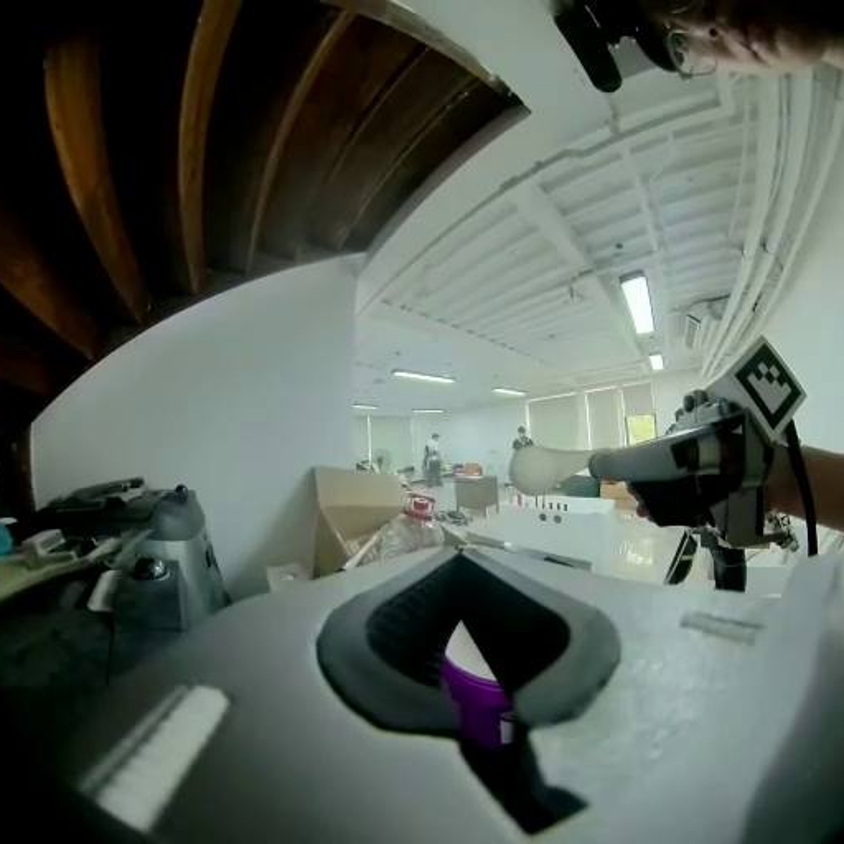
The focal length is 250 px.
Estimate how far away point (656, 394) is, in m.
3.866
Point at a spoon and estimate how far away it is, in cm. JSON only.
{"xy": [543, 468], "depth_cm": 21.6}
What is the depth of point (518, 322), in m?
2.724
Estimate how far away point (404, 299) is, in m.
2.215
